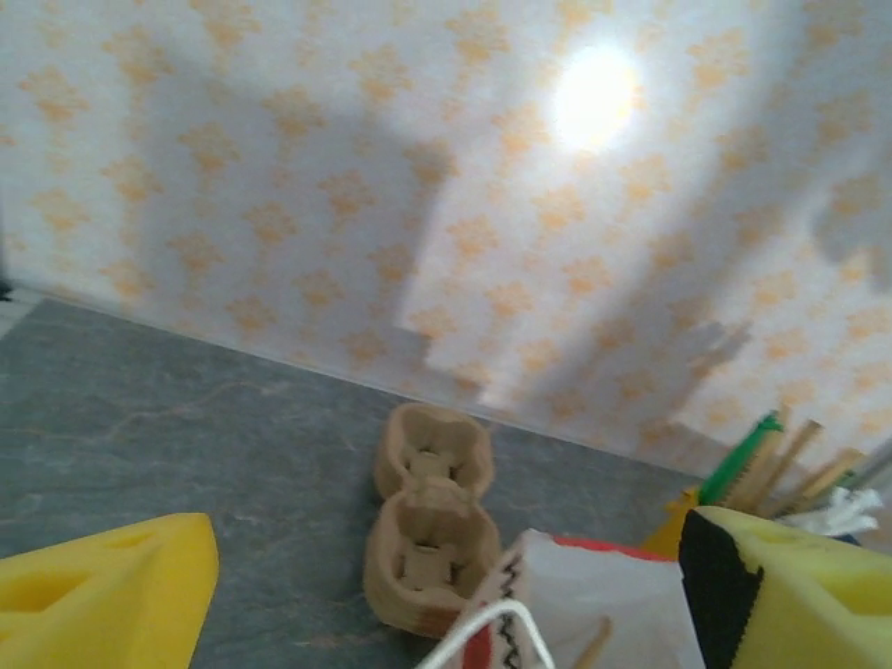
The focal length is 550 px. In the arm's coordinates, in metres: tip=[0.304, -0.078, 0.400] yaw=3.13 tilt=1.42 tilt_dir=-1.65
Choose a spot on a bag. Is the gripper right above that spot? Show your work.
Bag: at (580, 588)
Going straight down, the gripper lands: below the image
Error right in the image ≈ 0.152 m
Error up in the image ≈ 0.113 m
Image right, in the arm's axes = (cos(yaw), sin(yaw)) = (cos(3.13), sin(3.13)) = (-1.000, 0.012)
Image up, in the arm's axes = (-sin(yaw), cos(yaw)) = (-0.012, -1.000)
Move = error right × image right + error up × image up = 0.152 × (-1.000, 0.012) + 0.113 × (-0.012, -1.000) = (-0.153, -0.111) m
Goal = tip + move = (0.304, -0.078) + (-0.153, -0.111) = (0.151, -0.189) m
Distance to move = √((-0.153)² + (-0.111)²) = 0.189 m
Lined up (within 0.02 m)? 0.189 ≥ 0.02, so no
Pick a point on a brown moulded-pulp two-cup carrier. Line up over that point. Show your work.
Brown moulded-pulp two-cup carrier: at (432, 549)
Going straight down, the gripper lands: below the image
Error right in the image ≈ 0.125 m
Error up in the image ≈ 0.231 m
Image right, in the arm's axes = (cos(yaw), sin(yaw)) = (cos(3.13), sin(3.13)) = (-1.000, 0.012)
Image up, in the arm's axes = (-sin(yaw), cos(yaw)) = (-0.012, -1.000)
Move = error right × image right + error up × image up = 0.125 × (-1.000, 0.012) + 0.231 × (-0.012, -1.000) = (-0.128, -0.230) m
Goal = tip + move = (0.304, -0.078) + (-0.128, -0.230) = (0.176, -0.308) m
Distance to move = √((-0.128)² + (-0.230)²) = 0.263 m
Lined up before the move (within 0.02 m)? 0.263 ≥ 0.02, so no
